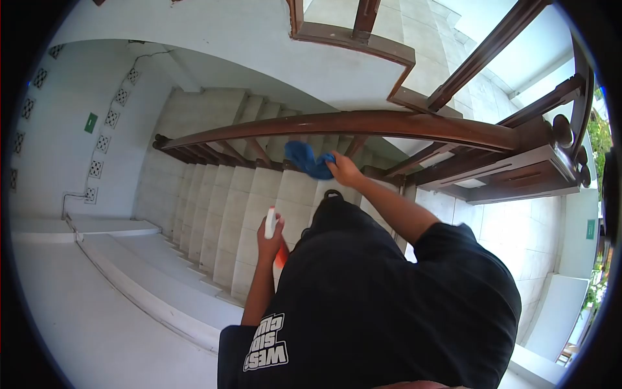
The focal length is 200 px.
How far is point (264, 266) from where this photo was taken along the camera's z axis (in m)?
0.510

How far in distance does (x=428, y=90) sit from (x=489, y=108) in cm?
145.6

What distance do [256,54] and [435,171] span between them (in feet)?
3.161

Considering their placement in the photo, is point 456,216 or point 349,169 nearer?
point 349,169

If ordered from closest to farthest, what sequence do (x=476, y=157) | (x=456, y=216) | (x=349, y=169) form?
(x=349, y=169), (x=476, y=157), (x=456, y=216)

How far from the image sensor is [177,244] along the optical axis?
239.5cm

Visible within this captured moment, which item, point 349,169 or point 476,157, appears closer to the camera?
point 349,169

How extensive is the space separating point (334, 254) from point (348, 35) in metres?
0.498

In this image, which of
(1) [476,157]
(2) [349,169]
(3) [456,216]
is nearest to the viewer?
(2) [349,169]

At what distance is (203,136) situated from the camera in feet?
4.819

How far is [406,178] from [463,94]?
2.239 ft

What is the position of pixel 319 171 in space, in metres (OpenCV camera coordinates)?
(0.017, -0.078, 0.606)

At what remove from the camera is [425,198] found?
1097mm

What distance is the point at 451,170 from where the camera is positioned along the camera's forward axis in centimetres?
81.1

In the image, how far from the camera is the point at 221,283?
1.751 metres

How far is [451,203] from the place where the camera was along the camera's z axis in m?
1.079

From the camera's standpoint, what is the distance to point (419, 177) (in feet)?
3.428

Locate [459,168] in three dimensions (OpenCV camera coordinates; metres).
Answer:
(0.692, -0.138, 0.761)

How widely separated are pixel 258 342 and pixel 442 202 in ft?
4.088

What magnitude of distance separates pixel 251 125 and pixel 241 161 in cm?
81.8

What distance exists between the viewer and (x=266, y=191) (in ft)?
5.580

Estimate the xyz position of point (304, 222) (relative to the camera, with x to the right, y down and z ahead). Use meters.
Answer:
(-0.070, 0.194, 1.509)
